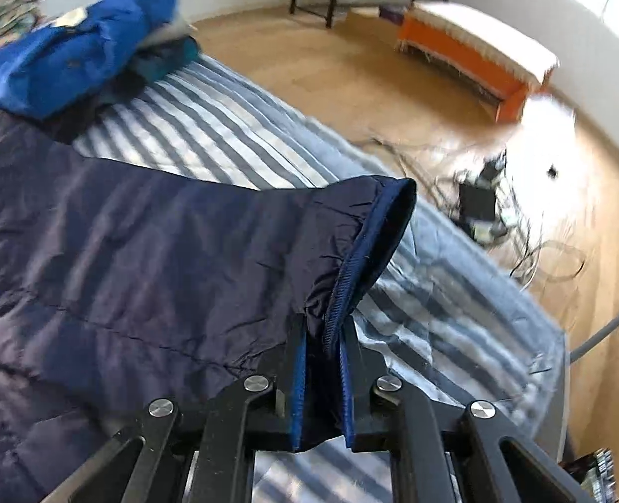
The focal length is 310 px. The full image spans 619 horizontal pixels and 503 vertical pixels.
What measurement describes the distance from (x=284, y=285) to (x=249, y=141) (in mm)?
170

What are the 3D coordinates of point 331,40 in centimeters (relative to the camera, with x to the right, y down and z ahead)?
(11.1, -112.6, 136.6)

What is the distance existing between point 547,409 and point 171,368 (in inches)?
11.05

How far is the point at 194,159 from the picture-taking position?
262mm

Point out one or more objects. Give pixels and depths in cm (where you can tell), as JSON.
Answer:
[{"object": "striped bedding", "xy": [229, 131], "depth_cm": 28.9}, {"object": "navy quilted jacket", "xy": [95, 271], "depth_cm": 17.6}, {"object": "sleeve cuff", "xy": [369, 241]}]

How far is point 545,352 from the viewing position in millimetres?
203

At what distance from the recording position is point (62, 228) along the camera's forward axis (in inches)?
7.55

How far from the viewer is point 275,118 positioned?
0.318 m

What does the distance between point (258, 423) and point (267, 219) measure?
0.515 ft

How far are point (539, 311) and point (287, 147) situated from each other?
29.3 cm

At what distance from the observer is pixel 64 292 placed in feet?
0.539

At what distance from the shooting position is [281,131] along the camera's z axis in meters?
0.303

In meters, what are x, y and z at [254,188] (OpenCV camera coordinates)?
(-0.047, -0.052, 0.254)

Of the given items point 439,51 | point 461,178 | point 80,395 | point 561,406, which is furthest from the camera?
point 439,51

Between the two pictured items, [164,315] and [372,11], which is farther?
[372,11]

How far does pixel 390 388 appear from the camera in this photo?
7.2 centimetres

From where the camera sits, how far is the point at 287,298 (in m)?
0.177

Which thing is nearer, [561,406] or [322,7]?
[561,406]
